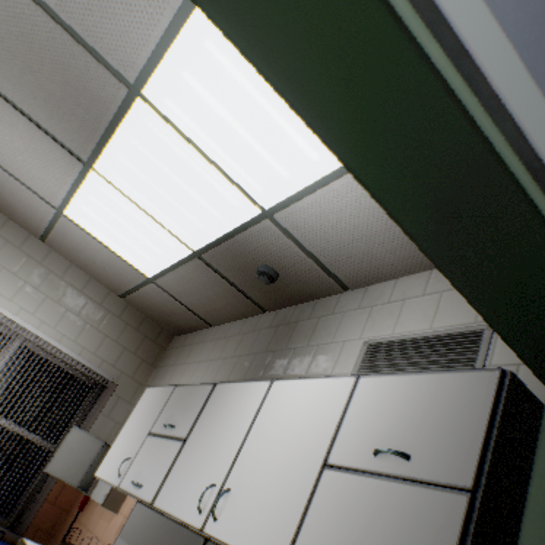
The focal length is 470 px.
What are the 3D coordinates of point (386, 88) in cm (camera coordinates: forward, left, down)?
(63, -14, -23)

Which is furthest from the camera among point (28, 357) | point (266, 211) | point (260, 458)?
point (28, 357)

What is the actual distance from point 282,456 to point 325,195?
1.42 m

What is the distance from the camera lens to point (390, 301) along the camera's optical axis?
9.26 ft

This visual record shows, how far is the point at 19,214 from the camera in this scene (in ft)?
15.2

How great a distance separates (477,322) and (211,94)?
1701mm

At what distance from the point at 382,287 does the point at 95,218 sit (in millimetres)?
2493

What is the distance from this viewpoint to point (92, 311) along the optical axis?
5138 millimetres

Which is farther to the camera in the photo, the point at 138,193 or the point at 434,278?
the point at 138,193

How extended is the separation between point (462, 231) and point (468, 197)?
0.23 feet

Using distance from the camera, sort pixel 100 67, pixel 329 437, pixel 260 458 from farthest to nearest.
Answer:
pixel 100 67 → pixel 260 458 → pixel 329 437

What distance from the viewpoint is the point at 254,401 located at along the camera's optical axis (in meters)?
2.35

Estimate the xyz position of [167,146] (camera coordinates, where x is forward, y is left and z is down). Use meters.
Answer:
(2.89, 0.64, -0.73)

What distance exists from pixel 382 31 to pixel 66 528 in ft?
16.7

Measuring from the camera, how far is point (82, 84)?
278cm

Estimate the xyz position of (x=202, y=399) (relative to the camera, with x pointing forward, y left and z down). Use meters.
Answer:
(2.83, 0.44, 0.80)

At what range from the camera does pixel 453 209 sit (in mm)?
726

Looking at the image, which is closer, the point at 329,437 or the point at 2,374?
the point at 329,437

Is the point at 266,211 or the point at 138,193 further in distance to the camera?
the point at 138,193

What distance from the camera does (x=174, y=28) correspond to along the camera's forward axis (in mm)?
2246

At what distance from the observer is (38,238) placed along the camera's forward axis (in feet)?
16.2

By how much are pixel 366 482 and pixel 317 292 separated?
2.04 metres

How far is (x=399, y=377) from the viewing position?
1.70 metres
